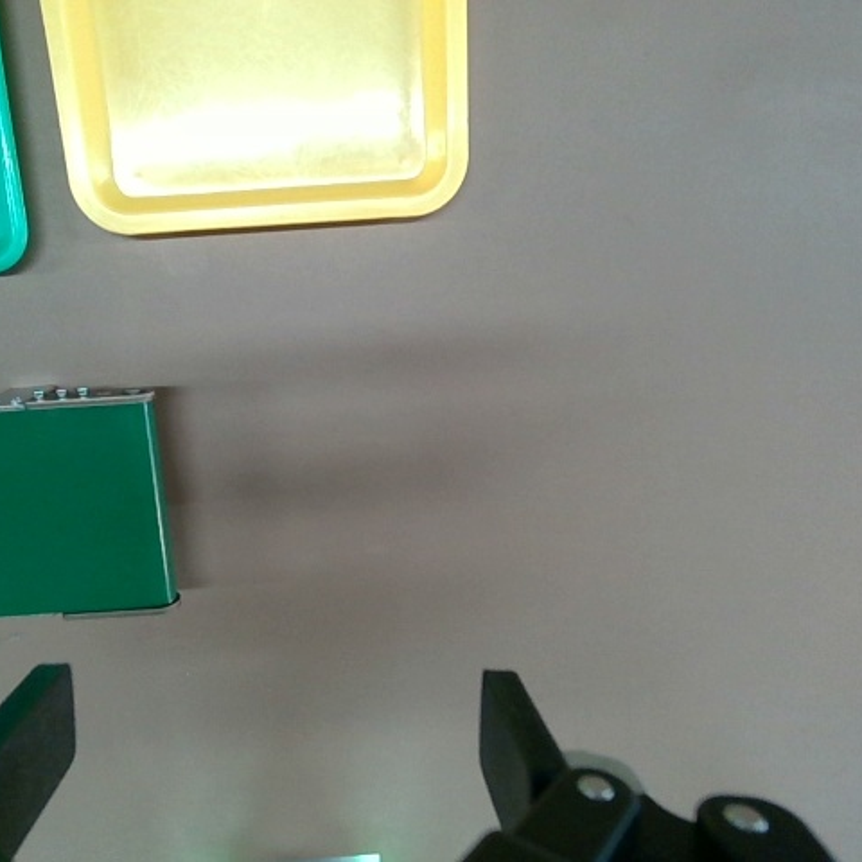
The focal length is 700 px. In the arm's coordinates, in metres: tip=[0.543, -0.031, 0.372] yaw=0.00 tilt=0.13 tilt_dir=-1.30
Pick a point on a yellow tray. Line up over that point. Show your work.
Yellow tray: at (214, 115)
Going straight down, the gripper lands at: (292, 393)
Offset right in the image ≈ -0.049 m
Offset up in the image ≈ 0.195 m
Image right, in the arm's axes = (cos(yaw), sin(yaw)) = (cos(0.00), sin(0.00)) = (1.000, 0.000)
Image up, in the arm's axes = (-sin(yaw), cos(yaw)) = (0.000, 1.000)
Move = offset right × image right + offset up × image up = -0.049 × (1.000, 0.000) + 0.195 × (0.000, 1.000) = (-0.049, 0.195) m
New position = tip + move = (0.543, -0.031) + (-0.049, 0.195) = (0.494, 0.164) m
Distance to move = √((-0.049)² + 0.195²) = 0.201 m
Lined up before the move (within 0.02 m)? 0.201 ≥ 0.02, so no
